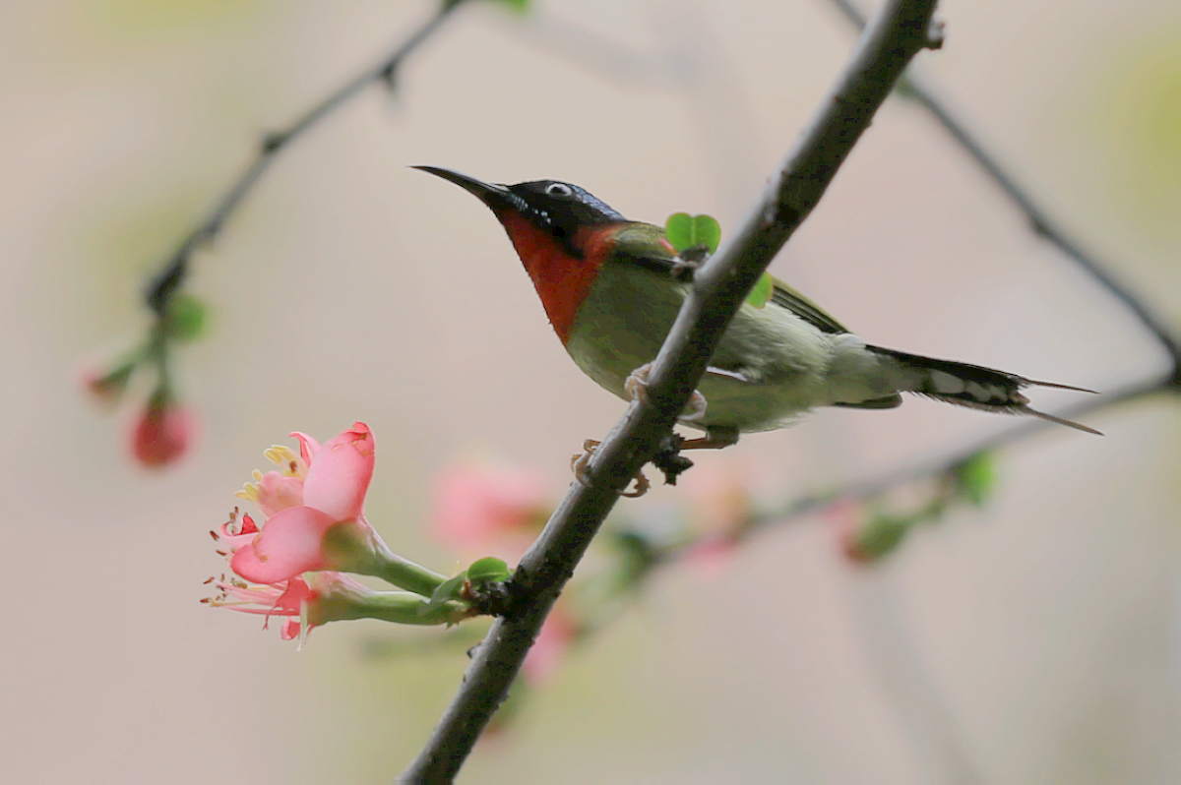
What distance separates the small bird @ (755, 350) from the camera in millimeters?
186mm
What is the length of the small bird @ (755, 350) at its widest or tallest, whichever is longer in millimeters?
103mm
